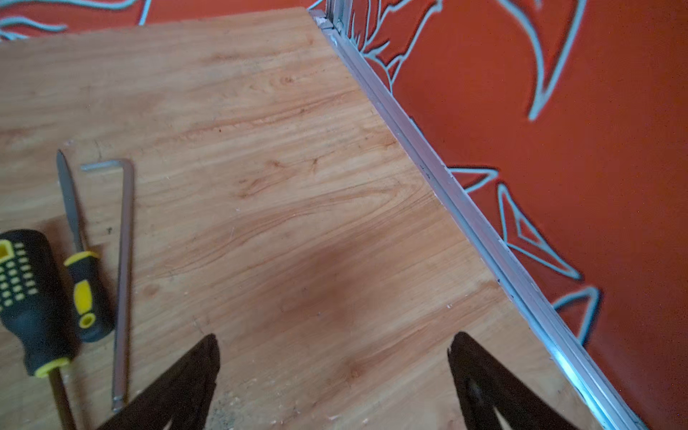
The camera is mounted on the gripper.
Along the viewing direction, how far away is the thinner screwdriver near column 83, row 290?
Approximately 0.159 meters
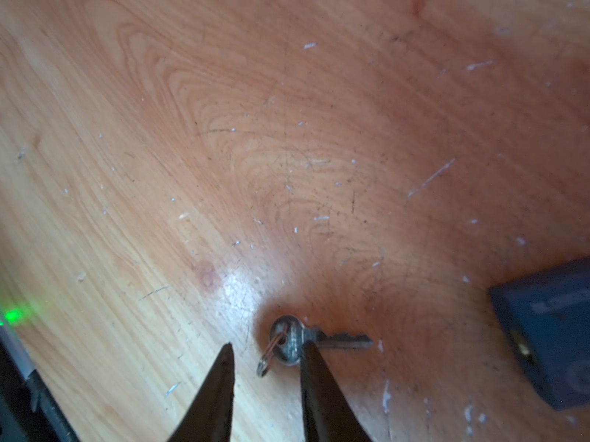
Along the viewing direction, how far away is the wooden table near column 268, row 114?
Approximately 0.113 meters
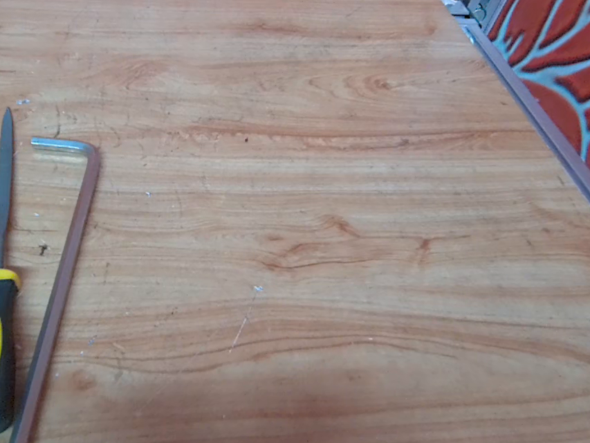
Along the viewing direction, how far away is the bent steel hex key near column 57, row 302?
Approximately 0.175 meters
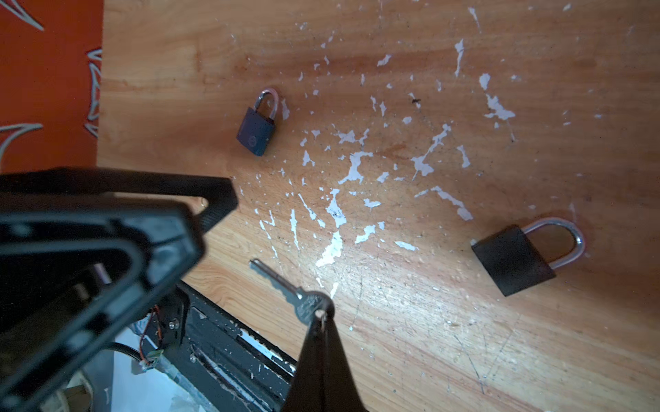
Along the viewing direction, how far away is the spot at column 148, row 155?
Approximately 0.373 meters
